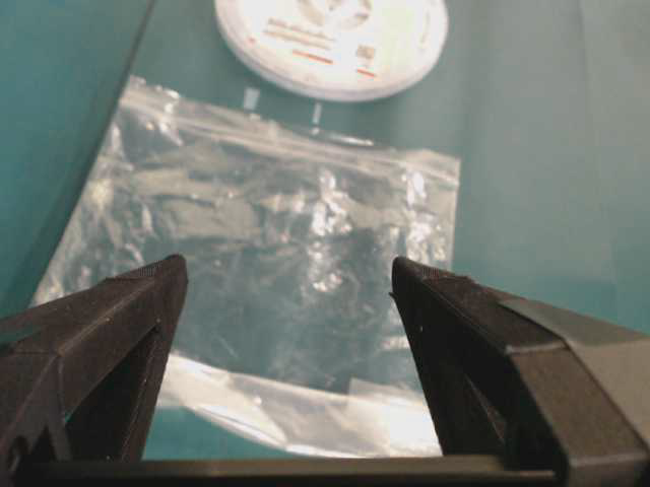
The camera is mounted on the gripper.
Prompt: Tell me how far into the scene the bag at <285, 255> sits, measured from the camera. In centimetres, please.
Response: about 39 cm

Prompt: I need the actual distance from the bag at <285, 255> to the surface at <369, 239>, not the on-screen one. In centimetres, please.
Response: about 5 cm

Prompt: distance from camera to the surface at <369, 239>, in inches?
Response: about 16 in

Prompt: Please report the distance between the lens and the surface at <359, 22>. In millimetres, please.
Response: about 501 mm

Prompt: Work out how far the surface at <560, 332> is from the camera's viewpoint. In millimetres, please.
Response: about 91 mm

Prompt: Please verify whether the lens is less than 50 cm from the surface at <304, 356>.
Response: yes

